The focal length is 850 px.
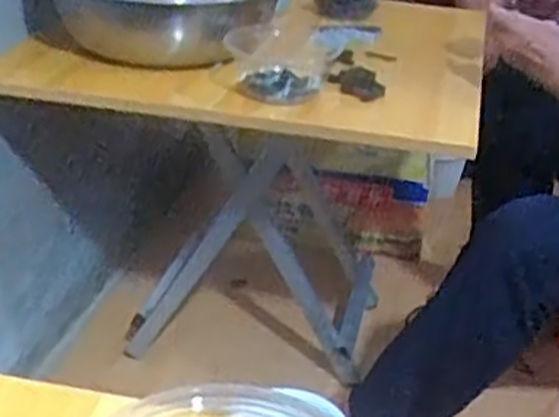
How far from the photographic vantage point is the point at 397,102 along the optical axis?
1.07 metres

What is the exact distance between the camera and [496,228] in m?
0.96

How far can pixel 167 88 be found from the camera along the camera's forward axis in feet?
3.50

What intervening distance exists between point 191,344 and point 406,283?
0.44 meters

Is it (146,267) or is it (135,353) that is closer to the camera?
(135,353)

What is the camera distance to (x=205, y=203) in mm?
1453

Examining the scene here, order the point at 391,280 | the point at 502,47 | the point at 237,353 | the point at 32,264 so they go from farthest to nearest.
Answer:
the point at 391,280 → the point at 237,353 → the point at 32,264 → the point at 502,47

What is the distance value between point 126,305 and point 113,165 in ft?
0.77

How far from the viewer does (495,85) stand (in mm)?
1069

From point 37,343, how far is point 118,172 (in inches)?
11.97

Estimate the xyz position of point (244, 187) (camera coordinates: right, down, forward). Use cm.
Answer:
(-5.7, -3.4, 139.7)

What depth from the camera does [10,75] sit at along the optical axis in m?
1.03

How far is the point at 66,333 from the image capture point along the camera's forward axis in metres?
1.37

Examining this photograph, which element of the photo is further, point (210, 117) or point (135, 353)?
point (135, 353)

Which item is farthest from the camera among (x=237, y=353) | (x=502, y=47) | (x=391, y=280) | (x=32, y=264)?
(x=391, y=280)

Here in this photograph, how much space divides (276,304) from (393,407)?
0.49m

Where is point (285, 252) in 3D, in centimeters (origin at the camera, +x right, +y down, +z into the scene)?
(0.9, 6.8, 130.0)

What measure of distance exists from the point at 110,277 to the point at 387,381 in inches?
24.97

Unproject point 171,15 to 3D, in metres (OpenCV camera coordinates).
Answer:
(-0.129, -0.232, 1.040)

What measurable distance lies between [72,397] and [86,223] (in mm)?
993

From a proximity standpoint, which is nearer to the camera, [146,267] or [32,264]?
[32,264]

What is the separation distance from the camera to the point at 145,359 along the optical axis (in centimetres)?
139.6

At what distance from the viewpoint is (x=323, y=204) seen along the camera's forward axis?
167.8 centimetres
